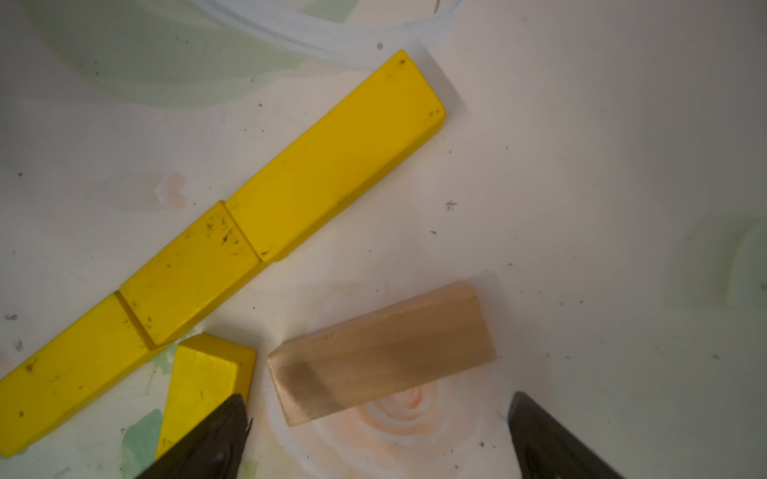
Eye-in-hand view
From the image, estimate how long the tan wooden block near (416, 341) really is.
It comes to about 90 mm.
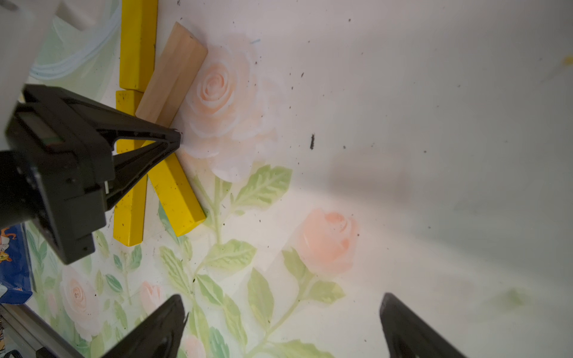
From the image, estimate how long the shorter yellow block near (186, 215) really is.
It comes to about 68 mm.
